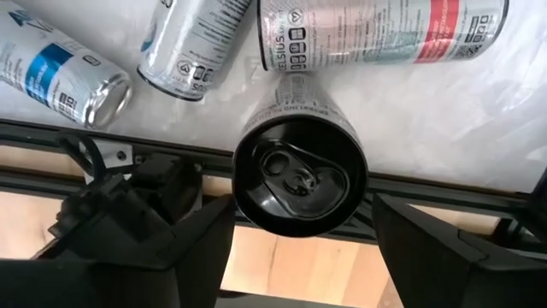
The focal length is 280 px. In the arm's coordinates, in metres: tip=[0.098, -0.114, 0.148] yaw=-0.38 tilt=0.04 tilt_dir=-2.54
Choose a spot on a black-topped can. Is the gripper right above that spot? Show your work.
Black-topped can: at (299, 174)
Spot straight below the gripper: (300, 197)
Error right in the picture ≈ -0.001 m
Error up in the picture ≈ 0.010 m
Picture right, in the arm's axes = (cos(yaw), sin(yaw)) = (cos(-0.38), sin(-0.38)) = (0.929, -0.371)
Picture up, in the arm's axes = (-sin(yaw), cos(yaw)) = (0.371, 0.929)
Move = error right * picture right + error up * picture up = -0.001 * (0.929, -0.371) + 0.010 * (0.371, 0.929) = (0.003, 0.010) m
Target = tip + move = (0.098, -0.114) + (0.003, 0.010) = (0.101, -0.104) m
Length of the move = sqrt(0.003^2 + 0.010^2) = 0.010 m
Lined up (within 0.02 m)? 0.010 < 0.02, so yes
